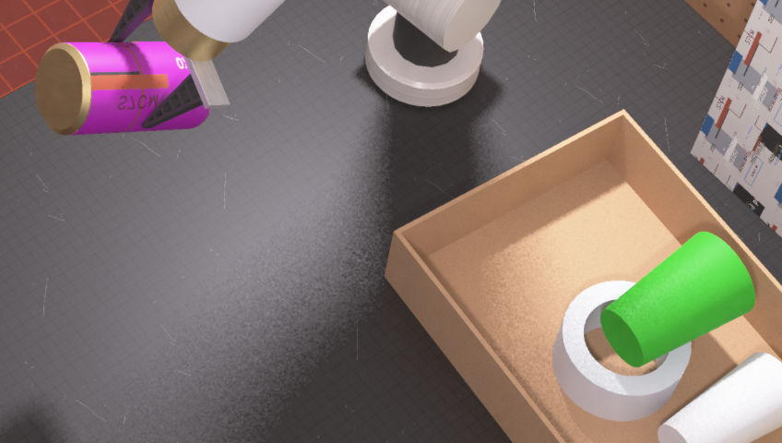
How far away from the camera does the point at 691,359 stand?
1.543 meters

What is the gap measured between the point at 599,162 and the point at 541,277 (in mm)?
145

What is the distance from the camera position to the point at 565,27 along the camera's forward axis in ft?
5.716

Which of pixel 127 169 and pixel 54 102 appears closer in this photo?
pixel 54 102

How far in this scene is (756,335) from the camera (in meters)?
1.565

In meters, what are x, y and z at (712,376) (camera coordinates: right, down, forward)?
(0.284, 0.137, 1.536)

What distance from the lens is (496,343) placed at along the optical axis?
1.530 meters

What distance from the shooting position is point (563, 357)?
4.881ft

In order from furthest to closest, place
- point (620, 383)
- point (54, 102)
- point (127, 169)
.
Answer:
1. point (127, 169)
2. point (620, 383)
3. point (54, 102)

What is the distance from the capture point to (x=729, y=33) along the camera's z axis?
6.533 ft

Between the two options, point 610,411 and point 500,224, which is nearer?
point 610,411

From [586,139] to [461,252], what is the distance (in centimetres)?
15.4

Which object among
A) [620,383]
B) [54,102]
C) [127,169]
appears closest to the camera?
[54,102]

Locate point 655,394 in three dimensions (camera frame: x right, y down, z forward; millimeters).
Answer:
(224, 146, 1469)

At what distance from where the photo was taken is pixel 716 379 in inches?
60.42

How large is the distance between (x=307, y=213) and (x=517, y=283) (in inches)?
7.95

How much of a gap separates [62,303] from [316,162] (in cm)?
27.3

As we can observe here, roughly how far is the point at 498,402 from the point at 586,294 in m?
0.126

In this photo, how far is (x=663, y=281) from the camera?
1.451 metres

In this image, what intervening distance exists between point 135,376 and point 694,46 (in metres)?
0.664

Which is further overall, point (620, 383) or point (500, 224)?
point (500, 224)

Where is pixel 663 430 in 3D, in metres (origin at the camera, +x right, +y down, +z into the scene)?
(0.229, 0.176, 1.460)

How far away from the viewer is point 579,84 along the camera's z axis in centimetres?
170.4
